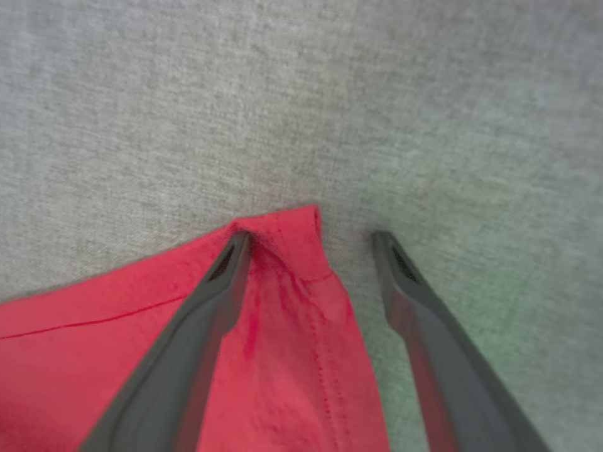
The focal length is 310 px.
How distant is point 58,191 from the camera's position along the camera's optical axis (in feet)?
0.324

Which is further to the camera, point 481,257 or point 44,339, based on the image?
point 44,339

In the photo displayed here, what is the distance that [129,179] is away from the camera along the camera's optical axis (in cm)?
9.3

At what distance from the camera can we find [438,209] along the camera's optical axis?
0.266ft

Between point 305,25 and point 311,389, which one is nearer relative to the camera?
point 305,25

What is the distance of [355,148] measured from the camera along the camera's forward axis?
80mm

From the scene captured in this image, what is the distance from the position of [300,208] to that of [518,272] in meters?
0.063

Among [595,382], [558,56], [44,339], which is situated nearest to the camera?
[558,56]

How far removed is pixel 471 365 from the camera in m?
0.060

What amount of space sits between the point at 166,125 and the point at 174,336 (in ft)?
0.187

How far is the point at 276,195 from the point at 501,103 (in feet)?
0.201

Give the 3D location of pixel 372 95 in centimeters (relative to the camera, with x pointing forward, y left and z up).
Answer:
(7.6, -1.8, 3.3)

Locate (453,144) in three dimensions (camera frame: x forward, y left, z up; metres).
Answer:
(0.076, -0.038, 0.021)

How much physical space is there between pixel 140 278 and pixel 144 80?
0.062m

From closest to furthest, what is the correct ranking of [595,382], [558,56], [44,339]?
[558,56]
[595,382]
[44,339]

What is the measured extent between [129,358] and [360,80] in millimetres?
126

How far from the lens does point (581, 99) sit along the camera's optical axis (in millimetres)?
69

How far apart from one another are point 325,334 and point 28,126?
11.5cm

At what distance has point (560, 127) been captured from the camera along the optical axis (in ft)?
0.234

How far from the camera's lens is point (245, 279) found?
0.300 feet

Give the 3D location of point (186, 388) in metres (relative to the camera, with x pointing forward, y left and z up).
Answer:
(0.061, 0.023, -0.033)

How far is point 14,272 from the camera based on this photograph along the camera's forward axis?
114 mm

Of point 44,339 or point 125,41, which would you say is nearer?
point 125,41
